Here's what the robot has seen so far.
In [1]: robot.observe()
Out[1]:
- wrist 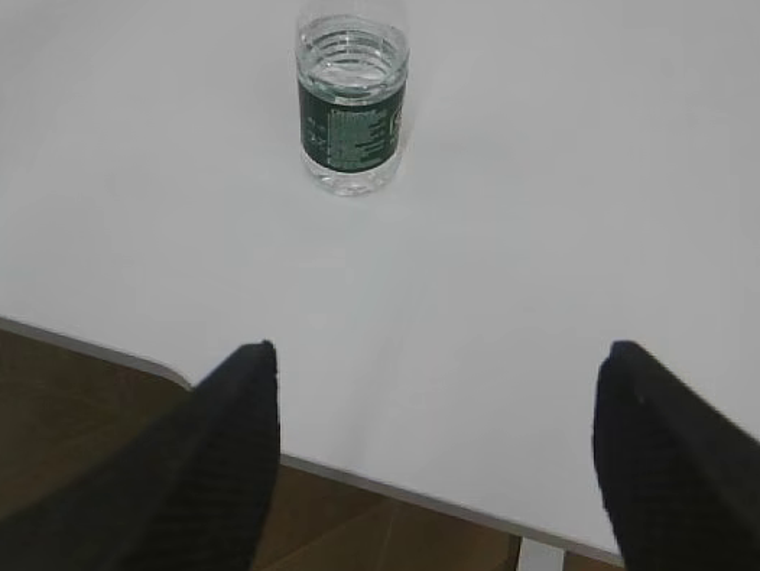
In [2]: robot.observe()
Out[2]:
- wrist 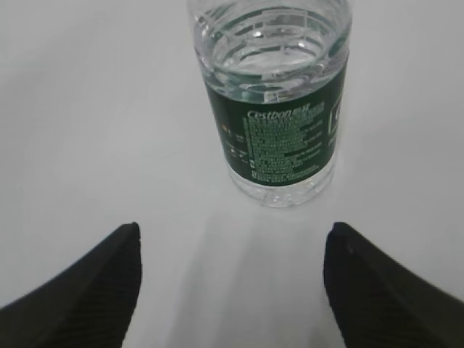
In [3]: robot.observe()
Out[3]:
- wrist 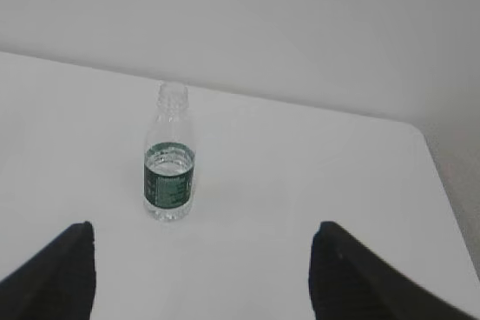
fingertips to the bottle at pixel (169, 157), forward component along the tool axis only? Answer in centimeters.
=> Approximately 31.6 cm
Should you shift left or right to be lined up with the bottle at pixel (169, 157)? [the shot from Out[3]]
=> Left
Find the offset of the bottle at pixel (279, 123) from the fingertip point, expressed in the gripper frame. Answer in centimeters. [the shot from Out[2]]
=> Right: 2.0 cm, then up: 3.0 cm, then forward: 3.1 cm
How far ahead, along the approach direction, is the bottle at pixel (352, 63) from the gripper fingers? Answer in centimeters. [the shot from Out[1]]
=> Approximately 26.0 cm
